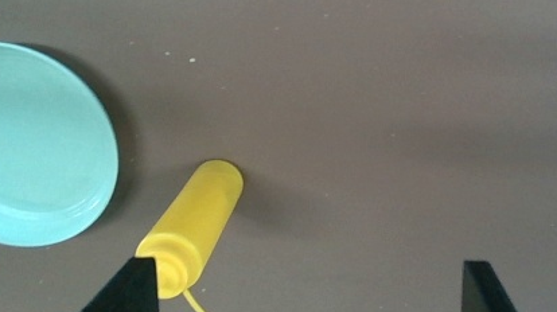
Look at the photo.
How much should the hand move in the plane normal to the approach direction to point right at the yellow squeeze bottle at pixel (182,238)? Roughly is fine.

The sideways and vertical offset from the gripper's axis to the yellow squeeze bottle at pixel (182,238) is 0.10m to the left and 0.07m down.

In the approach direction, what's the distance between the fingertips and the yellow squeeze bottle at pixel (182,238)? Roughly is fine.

To be level with the yellow squeeze bottle at pixel (182,238), the gripper must still advance 0.19m.

